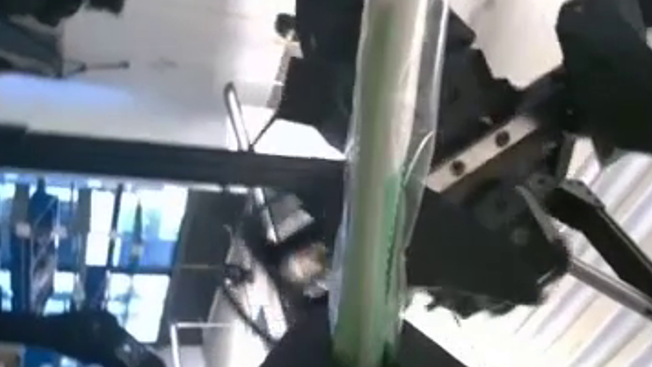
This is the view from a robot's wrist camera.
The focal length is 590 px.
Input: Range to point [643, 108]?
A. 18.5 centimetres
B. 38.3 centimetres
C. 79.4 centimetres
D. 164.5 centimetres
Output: A
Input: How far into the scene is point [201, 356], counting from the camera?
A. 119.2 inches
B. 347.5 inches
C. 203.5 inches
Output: C
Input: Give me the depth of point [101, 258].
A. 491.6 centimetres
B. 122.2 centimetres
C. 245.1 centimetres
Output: A
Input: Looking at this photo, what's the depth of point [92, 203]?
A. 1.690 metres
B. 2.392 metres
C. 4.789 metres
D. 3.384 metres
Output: C
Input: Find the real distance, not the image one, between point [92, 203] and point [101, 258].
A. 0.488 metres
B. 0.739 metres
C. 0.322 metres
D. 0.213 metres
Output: A
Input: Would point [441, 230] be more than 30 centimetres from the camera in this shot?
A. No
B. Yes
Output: A
